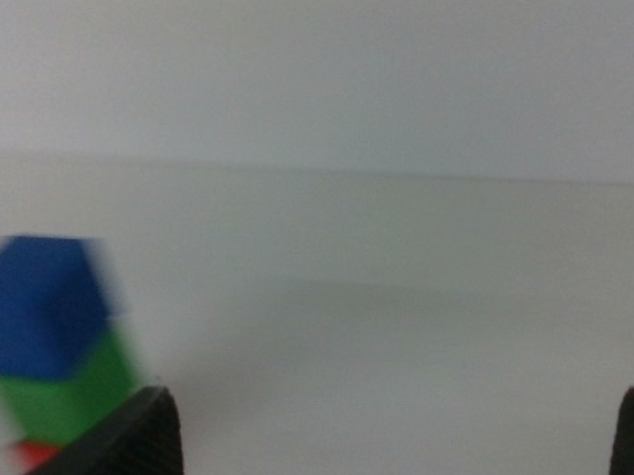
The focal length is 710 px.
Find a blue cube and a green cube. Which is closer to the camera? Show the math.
Blue cube: pixel (32, 301), depth ≈ 32.5 cm
Green cube: pixel (55, 408), depth ≈ 35.9 cm
Compare the depths: 32.5 < 35.9
Closer to the camera: blue cube
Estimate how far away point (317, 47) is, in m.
0.59
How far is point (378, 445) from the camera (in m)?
0.41
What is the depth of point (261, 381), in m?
0.46
